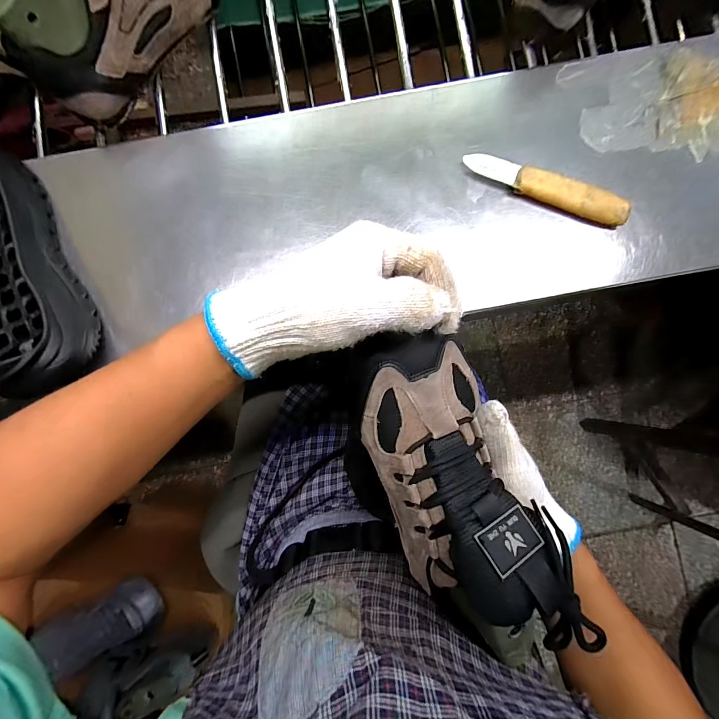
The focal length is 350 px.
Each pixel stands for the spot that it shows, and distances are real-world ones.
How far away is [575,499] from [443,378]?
3.396ft

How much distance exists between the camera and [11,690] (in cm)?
17.1

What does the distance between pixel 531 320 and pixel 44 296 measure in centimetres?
109.4

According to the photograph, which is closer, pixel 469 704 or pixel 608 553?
pixel 469 704

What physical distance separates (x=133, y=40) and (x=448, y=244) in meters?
0.373

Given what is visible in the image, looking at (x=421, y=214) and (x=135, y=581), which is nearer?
(x=421, y=214)

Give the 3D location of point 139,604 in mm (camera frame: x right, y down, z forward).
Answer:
(-400, 445, 627)

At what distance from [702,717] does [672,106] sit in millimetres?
534

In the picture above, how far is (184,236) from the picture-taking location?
34.7 centimetres

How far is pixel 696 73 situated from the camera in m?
0.345

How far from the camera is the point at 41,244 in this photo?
12.74 inches

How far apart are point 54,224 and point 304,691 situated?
455 millimetres

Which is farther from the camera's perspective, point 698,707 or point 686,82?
point 686,82

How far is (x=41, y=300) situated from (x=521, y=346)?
3.516ft

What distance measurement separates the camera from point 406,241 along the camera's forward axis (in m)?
0.210

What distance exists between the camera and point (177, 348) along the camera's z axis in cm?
20.2

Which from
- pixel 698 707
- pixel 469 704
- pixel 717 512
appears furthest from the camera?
pixel 717 512

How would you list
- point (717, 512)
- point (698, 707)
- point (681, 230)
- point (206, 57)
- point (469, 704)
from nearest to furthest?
point (469, 704) → point (698, 707) → point (681, 230) → point (206, 57) → point (717, 512)

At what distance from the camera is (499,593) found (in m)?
0.197

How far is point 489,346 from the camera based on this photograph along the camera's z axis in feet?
3.416

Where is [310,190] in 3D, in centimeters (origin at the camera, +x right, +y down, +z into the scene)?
(-4.9, -17.0, 34.8)

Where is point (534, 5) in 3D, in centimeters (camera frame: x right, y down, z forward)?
(17.8, -35.9, 35.0)

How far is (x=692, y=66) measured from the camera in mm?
347
